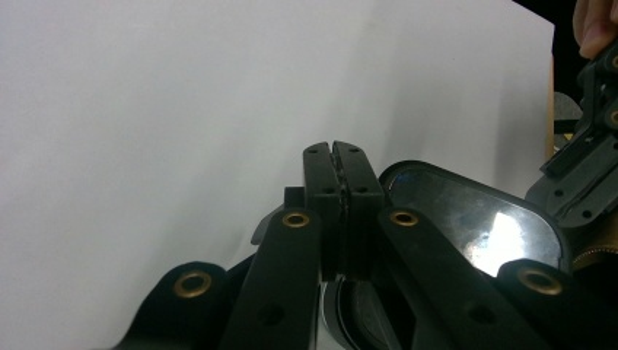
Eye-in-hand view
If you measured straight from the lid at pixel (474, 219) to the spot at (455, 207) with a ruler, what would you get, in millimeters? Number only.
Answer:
7
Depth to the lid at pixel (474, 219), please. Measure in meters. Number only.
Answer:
0.11
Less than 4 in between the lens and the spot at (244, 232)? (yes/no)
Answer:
no
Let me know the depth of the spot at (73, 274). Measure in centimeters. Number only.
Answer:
15
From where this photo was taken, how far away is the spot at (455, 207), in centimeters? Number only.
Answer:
11
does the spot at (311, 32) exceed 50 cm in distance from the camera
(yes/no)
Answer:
no
